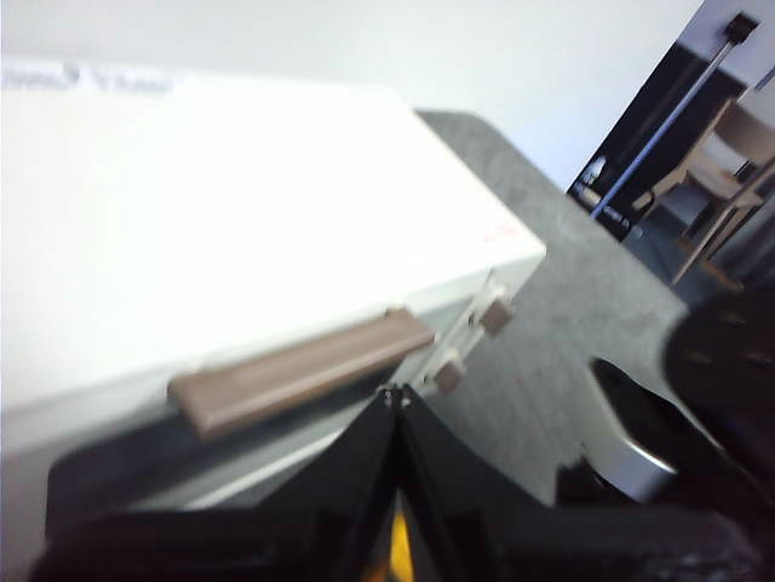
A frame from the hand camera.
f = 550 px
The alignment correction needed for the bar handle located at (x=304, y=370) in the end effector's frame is 0.043 m to the left and 0.050 m down.
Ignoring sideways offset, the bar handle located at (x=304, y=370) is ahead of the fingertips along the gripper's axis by 0.116 m.
